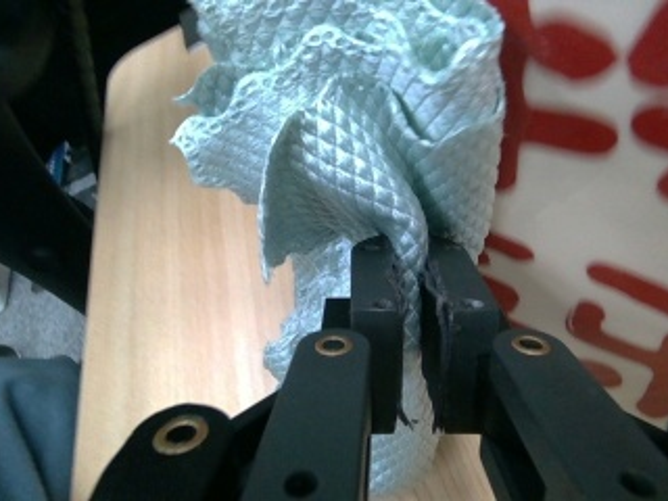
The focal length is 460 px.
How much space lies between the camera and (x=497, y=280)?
105 mm

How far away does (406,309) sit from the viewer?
8.8 cm

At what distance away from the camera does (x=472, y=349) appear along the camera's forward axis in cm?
7.3

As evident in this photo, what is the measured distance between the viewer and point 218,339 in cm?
19.9

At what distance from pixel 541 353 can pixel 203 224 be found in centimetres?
19.8

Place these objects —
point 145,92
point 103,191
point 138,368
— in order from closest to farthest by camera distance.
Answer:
point 138,368 → point 103,191 → point 145,92

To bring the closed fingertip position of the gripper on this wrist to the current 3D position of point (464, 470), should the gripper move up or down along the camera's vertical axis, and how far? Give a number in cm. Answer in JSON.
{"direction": "down", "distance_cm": 6.1}

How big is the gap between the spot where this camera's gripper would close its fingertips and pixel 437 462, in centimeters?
6.8

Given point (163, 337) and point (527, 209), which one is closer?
point (527, 209)

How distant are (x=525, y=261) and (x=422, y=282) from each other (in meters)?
0.03

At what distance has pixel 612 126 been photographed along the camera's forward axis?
68 millimetres

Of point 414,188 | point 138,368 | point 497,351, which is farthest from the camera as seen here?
point 138,368

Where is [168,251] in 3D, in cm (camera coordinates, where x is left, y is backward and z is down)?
(8.4, -23.7, 0.1)

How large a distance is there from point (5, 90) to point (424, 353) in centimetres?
22.9

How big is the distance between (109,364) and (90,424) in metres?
0.03

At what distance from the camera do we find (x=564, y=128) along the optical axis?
7.3 centimetres

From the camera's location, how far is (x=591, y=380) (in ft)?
0.19

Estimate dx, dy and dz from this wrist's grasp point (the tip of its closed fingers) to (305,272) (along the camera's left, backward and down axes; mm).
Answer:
(24, -1, -1)

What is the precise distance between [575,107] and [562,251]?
33 mm

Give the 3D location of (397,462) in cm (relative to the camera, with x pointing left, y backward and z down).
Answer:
(-1.4, -9.9, 4.7)

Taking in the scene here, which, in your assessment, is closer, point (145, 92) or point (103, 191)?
point (103, 191)

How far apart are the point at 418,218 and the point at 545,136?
1.04 inches

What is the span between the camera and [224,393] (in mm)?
185

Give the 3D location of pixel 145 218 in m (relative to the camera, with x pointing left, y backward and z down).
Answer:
(0.102, -0.255, -0.018)

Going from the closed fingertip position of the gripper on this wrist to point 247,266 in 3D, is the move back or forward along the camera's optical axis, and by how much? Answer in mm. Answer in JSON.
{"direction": "forward", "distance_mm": 100}

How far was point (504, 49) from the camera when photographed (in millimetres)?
71
